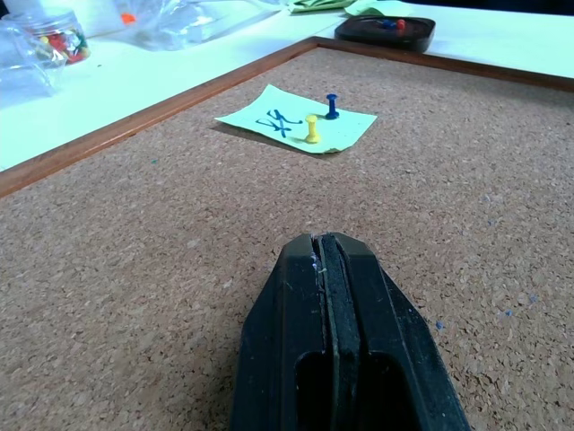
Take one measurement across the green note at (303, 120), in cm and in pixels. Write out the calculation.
Physical span ~ 7.7 cm
Edge pixels: (238, 110), (365, 130)
Apparent span = sqrt((365 - 238)**2 + (130 - 110)**2) = 129 px
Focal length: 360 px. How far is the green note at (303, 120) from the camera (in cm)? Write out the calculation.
Distance = focal length * physical span / apparent span = 360 * 7.7 / 129 = 21.5 cm
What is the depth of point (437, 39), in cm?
35.1
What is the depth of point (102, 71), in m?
0.315
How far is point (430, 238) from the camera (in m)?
0.129
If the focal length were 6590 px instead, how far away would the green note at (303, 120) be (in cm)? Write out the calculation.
Distance = focal length * physical span / apparent span = 6590 * 7.7 / 129 = 393.4 cm
